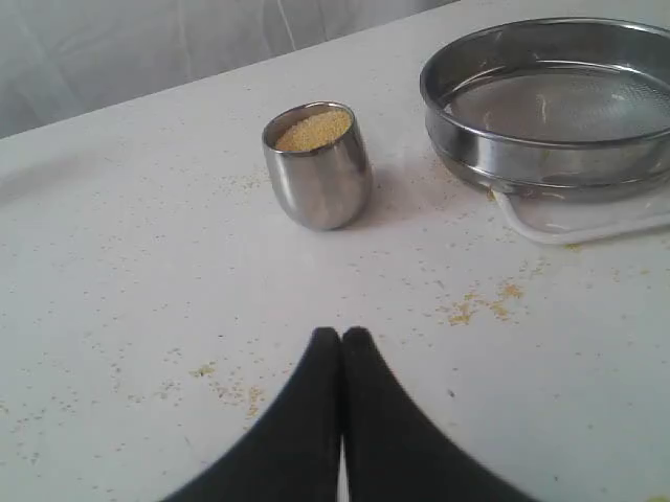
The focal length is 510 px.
What distance separates the white tray from the camera?
[1] 339 mm
[2] 131 mm
[3] 547 mm
[4] 211 mm
-> [1] 339 mm
How wide is the small steel cup, for grasping purposes?
[1] 95 mm
[2] 133 mm
[3] 48 mm
[4] 67 mm
-> [4] 67 mm
Which has more distance from the camera: the small steel cup or the round steel-rimmed sieve?
[1] the small steel cup
[2] the round steel-rimmed sieve
-> [2] the round steel-rimmed sieve
